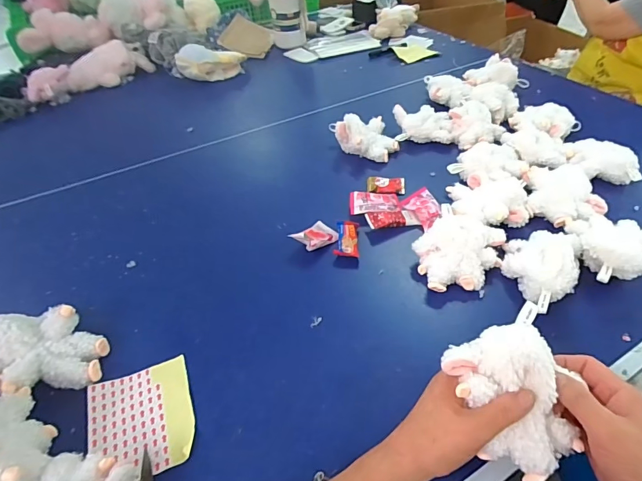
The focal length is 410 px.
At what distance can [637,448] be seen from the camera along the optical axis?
28.6 cm

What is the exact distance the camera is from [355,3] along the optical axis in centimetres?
131.6

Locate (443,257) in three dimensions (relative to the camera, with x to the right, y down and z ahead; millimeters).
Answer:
(158, 21, 509)

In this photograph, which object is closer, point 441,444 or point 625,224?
point 441,444

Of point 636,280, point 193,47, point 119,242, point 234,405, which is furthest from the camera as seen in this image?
point 193,47

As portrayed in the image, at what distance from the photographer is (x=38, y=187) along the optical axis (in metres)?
0.773

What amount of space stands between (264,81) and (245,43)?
7.49 inches

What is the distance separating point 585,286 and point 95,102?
3.899 ft

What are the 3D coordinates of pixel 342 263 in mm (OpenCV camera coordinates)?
(32, 33, 578)

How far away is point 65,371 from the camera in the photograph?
0.467m

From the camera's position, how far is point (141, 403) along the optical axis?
1.487ft

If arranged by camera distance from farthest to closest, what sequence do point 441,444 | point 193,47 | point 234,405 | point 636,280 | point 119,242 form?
point 193,47, point 119,242, point 636,280, point 234,405, point 441,444

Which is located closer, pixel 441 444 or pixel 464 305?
pixel 441 444

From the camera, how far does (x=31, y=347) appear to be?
473 mm

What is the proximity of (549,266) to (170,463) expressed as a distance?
0.461 meters

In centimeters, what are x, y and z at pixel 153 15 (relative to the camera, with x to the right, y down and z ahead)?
(-47.3, -64.2, 119.4)

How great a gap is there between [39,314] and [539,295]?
0.601 metres

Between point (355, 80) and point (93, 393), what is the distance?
92.2 cm

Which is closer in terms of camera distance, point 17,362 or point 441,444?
point 441,444

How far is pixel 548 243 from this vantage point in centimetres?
49.4

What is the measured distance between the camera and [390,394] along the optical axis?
0.433 metres

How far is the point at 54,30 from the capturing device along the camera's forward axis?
45.69 inches

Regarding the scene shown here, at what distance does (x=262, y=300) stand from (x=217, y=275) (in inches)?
3.29
